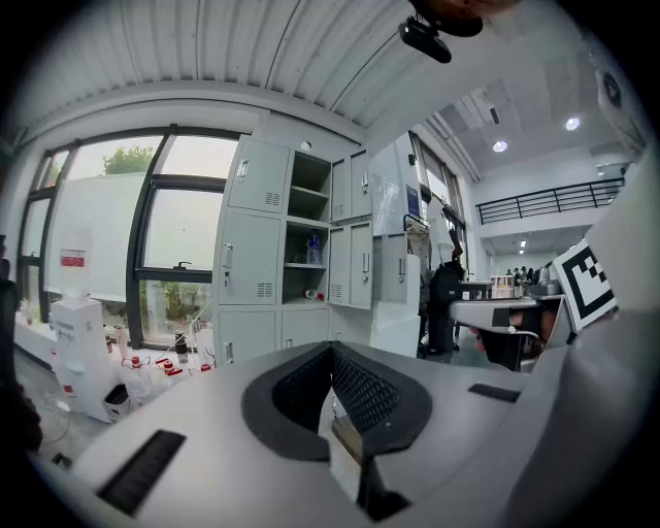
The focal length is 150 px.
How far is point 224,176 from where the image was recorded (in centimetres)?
121.8

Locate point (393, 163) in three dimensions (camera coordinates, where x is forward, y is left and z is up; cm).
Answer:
(193.8, -94.1, 149.8)

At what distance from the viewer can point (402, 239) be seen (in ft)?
2.805

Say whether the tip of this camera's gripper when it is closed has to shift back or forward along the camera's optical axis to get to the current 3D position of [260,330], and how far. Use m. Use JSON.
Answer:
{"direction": "forward", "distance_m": 0.565}

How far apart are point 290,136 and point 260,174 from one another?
97.3cm

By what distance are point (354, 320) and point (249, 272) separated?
2.157ft

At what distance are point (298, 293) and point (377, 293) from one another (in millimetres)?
584

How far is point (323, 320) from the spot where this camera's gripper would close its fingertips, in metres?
0.763

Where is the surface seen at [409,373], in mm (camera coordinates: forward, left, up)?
(63, -40, -54)

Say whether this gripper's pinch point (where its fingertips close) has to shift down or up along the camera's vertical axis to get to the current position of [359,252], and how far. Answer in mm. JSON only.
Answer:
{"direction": "up", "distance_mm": 121}

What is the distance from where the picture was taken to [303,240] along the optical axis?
3.676 ft

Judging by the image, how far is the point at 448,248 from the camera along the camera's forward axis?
1294 millimetres

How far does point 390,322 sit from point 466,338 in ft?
5.486

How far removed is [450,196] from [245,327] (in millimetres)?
5694

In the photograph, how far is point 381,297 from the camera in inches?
36.37

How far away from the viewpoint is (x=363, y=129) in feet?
5.123

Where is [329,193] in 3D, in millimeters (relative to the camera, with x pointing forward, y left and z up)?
(925, -3, 457)

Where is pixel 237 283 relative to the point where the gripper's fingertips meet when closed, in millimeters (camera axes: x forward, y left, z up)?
(532, 419, -25)

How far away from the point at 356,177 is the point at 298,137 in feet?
3.435

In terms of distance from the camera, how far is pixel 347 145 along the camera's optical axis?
1.562m

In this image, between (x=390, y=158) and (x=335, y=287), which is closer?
(x=335, y=287)

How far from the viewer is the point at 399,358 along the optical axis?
8.1 centimetres

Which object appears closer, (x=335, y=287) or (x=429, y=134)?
(x=335, y=287)

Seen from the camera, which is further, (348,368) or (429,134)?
(429,134)

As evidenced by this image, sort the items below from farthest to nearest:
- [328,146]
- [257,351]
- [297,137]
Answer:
[328,146] → [297,137] → [257,351]

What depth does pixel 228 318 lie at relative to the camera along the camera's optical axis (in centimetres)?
61.3

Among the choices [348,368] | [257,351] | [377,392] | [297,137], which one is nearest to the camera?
[377,392]
